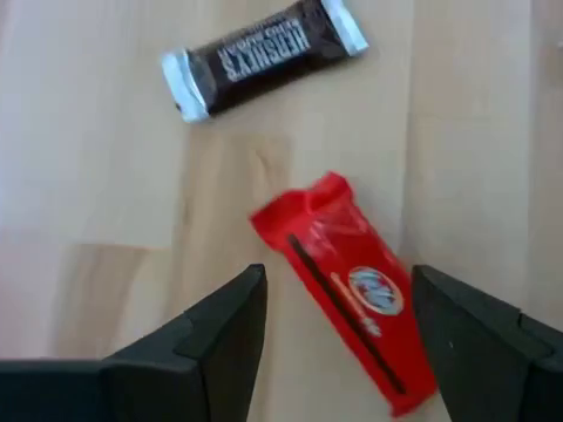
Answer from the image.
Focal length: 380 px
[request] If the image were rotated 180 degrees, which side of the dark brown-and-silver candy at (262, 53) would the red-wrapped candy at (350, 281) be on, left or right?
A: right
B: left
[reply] B
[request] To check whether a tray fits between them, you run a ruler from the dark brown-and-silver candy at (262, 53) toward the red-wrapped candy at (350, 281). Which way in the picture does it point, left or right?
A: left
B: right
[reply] B
